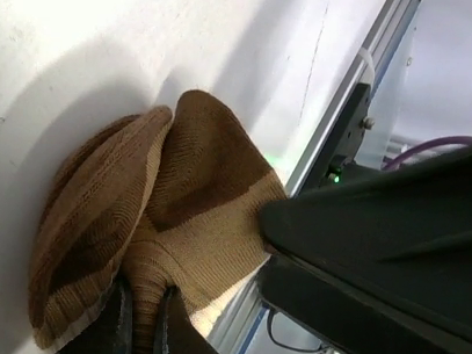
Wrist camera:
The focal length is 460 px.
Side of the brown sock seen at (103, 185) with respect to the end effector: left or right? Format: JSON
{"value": "left"}

